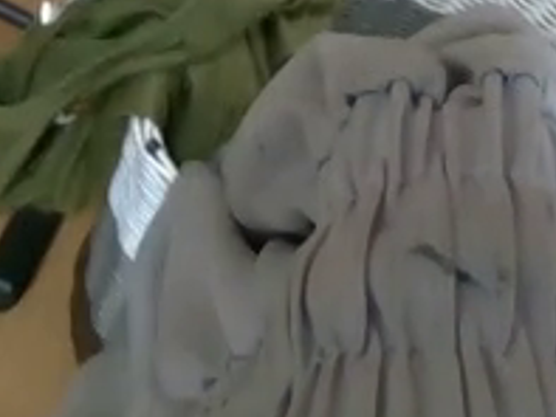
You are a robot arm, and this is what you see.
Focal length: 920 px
depth reading for the spot at x=35, y=407	79.8 cm.
camera proximity the spot at x=21, y=353 vs the spot at x=91, y=52	The spot at x=91, y=52.
the spot at x=94, y=105-to-spot at x=52, y=381 depth gap	32.2 cm.
3D distance between the spot at x=21, y=353 and the spot at x=91, y=52	40.3 cm.
